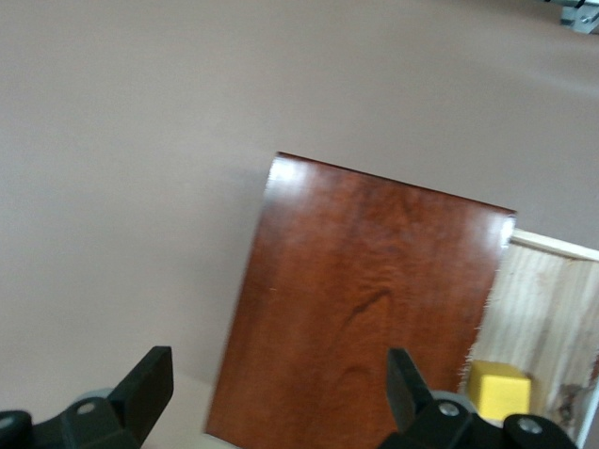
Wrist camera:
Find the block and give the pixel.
[497, 389]
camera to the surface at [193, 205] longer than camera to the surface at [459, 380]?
yep
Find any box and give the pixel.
[357, 320]
